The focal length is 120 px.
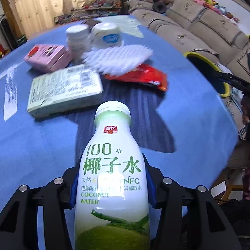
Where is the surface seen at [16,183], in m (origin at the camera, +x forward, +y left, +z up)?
(0.119, 0.167, -0.093)

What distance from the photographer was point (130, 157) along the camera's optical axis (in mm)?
83

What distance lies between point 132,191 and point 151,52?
0.863 ft

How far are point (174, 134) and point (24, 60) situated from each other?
1.136 ft

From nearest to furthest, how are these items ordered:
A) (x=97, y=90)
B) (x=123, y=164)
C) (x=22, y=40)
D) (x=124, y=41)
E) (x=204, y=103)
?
(x=123, y=164), (x=97, y=90), (x=204, y=103), (x=124, y=41), (x=22, y=40)

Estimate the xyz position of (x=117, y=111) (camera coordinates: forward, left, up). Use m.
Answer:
(0.121, 0.008, 0.013)

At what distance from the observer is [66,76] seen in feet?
0.555

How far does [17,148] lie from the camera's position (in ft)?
0.464

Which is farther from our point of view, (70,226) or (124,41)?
(124,41)

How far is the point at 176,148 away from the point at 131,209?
0.463 feet

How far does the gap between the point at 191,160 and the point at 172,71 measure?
0.196 m

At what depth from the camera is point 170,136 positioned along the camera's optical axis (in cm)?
18.5

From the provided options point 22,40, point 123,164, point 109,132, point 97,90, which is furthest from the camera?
point 22,40

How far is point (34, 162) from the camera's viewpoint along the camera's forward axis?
139mm

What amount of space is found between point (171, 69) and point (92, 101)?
20.0 cm

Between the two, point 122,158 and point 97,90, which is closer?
point 122,158

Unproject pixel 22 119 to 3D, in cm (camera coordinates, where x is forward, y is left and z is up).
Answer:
(16.2, 18.1, 1.2)

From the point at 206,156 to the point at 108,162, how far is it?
191 millimetres

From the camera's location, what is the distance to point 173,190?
6.6 cm

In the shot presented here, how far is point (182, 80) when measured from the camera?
0.244 metres

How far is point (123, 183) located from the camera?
0.231ft

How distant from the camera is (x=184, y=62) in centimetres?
28.1

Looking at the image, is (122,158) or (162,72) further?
(162,72)
